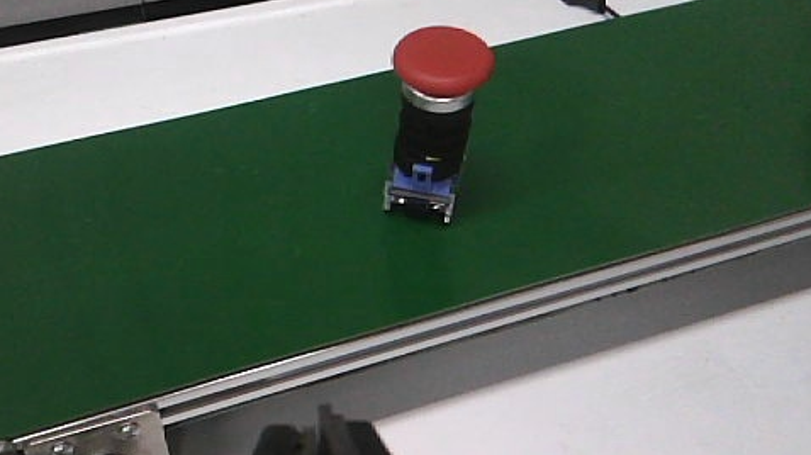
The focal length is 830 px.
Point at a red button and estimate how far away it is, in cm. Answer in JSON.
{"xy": [441, 61], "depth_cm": 29.7}
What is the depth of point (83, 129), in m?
0.50
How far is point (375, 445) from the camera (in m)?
0.11
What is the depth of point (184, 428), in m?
0.38
